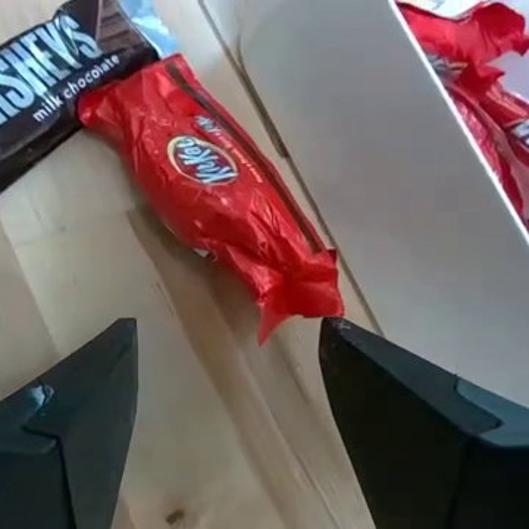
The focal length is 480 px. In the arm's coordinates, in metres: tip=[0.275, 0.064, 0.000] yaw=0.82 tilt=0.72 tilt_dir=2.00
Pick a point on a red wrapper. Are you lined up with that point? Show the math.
Red wrapper: pixel (207, 178)
Spot straight below the gripper: (212, 351)
Error right in the picture ≈ -0.010 m
Error up in the picture ≈ 0.037 m
Picture right, in the arm's axes = (cos(yaw), sin(yaw)) = (cos(0.82), sin(0.82)) = (0.682, 0.731)
Picture up, in the arm's axes = (-sin(yaw), cos(yaw)) = (-0.731, 0.682)
Move = error right · picture right + error up · picture up = -0.010 · (0.682, 0.731) + 0.037 · (-0.731, 0.682) = (-0.034, 0.018) m
New position = tip + move = (0.275, 0.064) + (-0.034, 0.018) = (0.241, 0.082) m
Length of the move = √((-0.034)² + 0.018²) = 0.038 m
Lined up (within 0.02 m)? 0.038 ≥ 0.02, so no
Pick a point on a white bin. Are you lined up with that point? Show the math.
White bin: pixel (443, 257)
Spot straight below the gripper: (212, 351)
Error right in the picture ≈ 0.047 m
Error up in the picture ≈ 0.021 m
Picture right, in the arm's axes = (cos(yaw), sin(yaw)) = (cos(0.82), sin(0.82)) = (0.682, 0.731)
Picture up, in the arm's axes = (-sin(yaw), cos(yaw)) = (-0.731, 0.682)
Move = error right · picture right + error up · picture up = 0.047 · (0.682, 0.731) + 0.021 · (-0.731, 0.682) = (0.017, 0.049) m
New position = tip + move = (0.275, 0.064) + (0.017, 0.049) = (0.292, 0.113) m
Length of the move = √(0.017² + 0.049²) = 0.052 m
Lined up (within 0.02 m)? 0.052 ≥ 0.02, so no
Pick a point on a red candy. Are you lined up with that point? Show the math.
Red candy: pixel (462, 41)
Spot straight below the gripper: (212, 351)
Error right in the picture ≈ 0.092 m
Error up in the picture ≈ 0.113 m
Picture right, in the arm's axes = (cos(yaw), sin(yaw)) = (cos(0.82), sin(0.82)) = (0.682, 0.731)
Picture up, in the arm's axes = (-sin(yaw), cos(yaw)) = (-0.731, 0.682)
Move = error right · picture right + error up · picture up = 0.092 · (0.682, 0.731) + 0.113 · (-0.731, 0.682) = (-0.020, 0.144) m
New position = tip + move = (0.275, 0.064) + (-0.020, 0.144) = (0.255, 0.208) m
Length of the move = √((-0.020)² + 0.144²) = 0.145 m
Lined up (within 0.02 m)? 0.145 ≥ 0.02, so no
